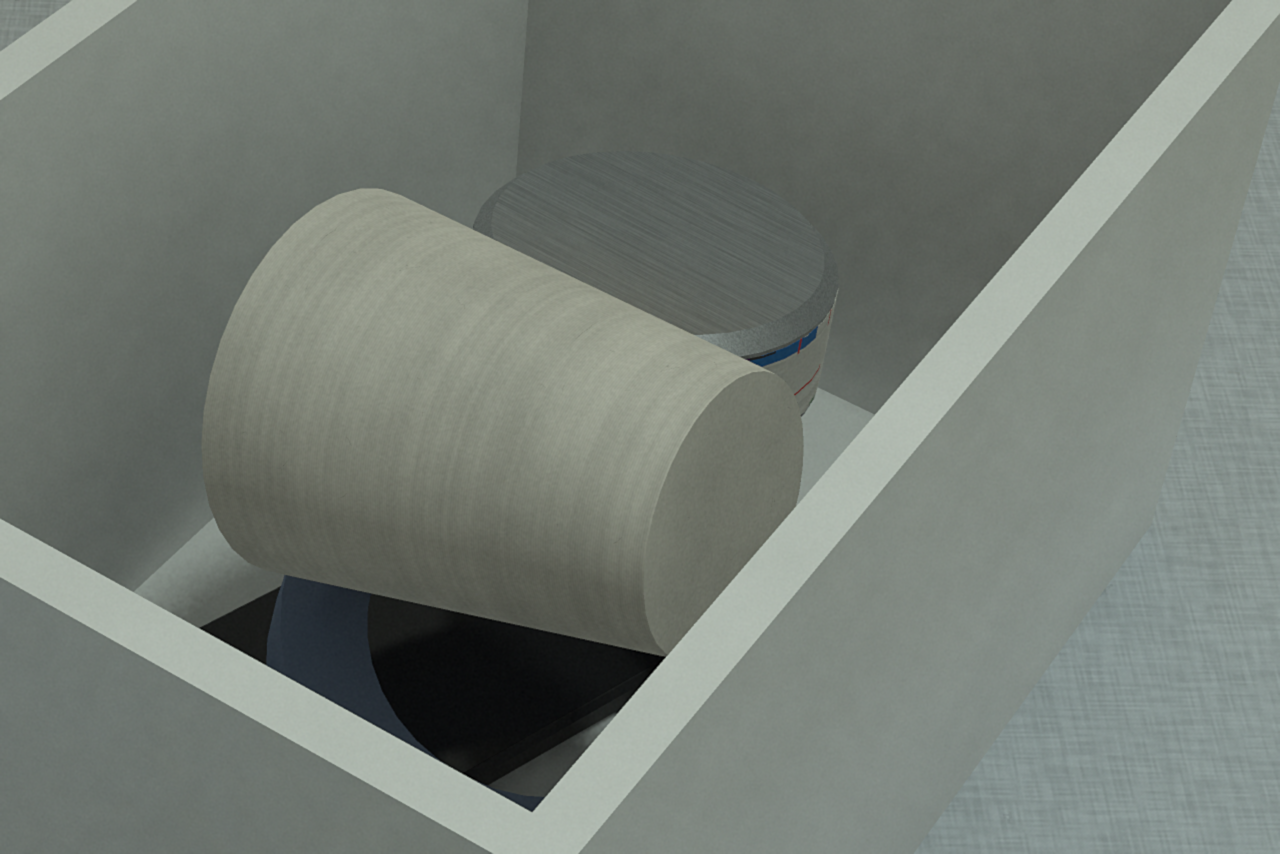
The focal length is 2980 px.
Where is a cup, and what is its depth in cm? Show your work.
Location: (486, 432)
Endpoints: (421, 603), (575, 279)
Apparent span = √((575 − 421)² + (603 − 279)²) = 359 px
Actual span ≈ 7.2 cm
Depth = focal length × actual span ÷ apparent span = 2980 × 7.2 ÷ 359 = 59.8 cm
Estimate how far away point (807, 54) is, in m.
0.72
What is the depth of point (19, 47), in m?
0.59
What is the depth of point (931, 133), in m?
0.71
